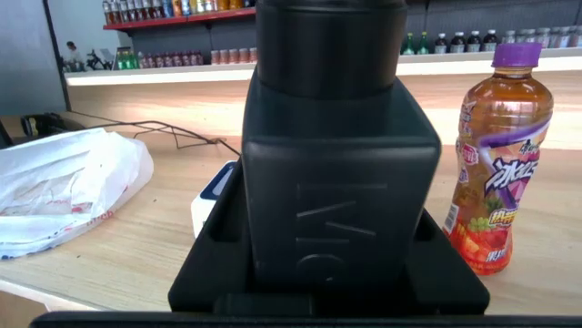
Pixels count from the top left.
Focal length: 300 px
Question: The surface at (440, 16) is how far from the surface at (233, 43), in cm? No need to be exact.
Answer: 119cm

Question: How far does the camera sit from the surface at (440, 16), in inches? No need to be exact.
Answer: 61in

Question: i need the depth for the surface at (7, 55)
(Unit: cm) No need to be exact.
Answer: 59cm

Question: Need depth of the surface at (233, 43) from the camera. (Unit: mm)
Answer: 1826mm

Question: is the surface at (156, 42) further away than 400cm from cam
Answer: no

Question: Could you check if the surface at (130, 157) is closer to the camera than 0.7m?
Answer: yes

